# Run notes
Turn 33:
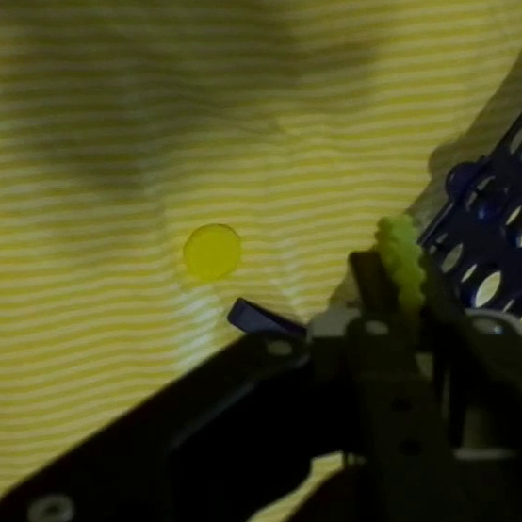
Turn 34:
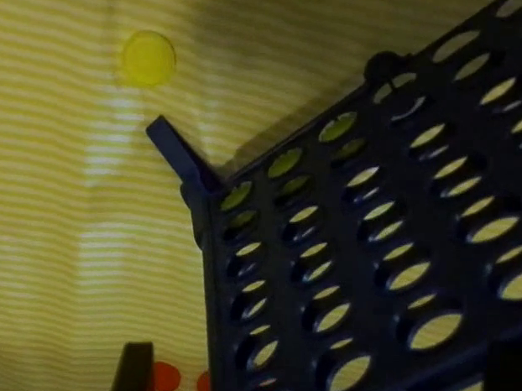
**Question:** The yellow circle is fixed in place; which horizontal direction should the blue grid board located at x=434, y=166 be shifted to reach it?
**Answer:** left

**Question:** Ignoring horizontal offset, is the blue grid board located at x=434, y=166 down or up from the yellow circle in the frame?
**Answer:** down

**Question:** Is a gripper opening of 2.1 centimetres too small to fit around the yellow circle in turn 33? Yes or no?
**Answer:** yes

